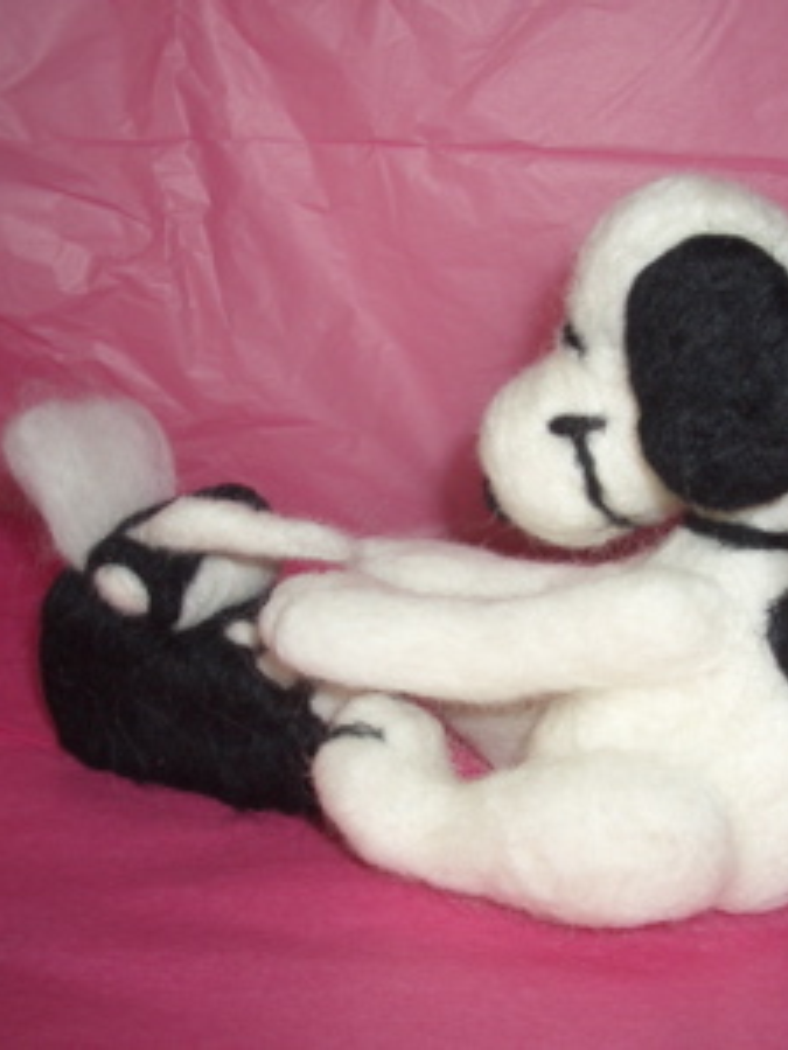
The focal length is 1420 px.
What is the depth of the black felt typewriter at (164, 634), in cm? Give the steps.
Opposite edges: (51, 401), (277, 812)
Physical size ≈ 13.2 cm
Apparent size = √((277 - 51)² + (812 - 401)²) = 469 px
Depth = focal length × physical size / apparent size = 1420 × 13.2 / 469 = 40.0 cm
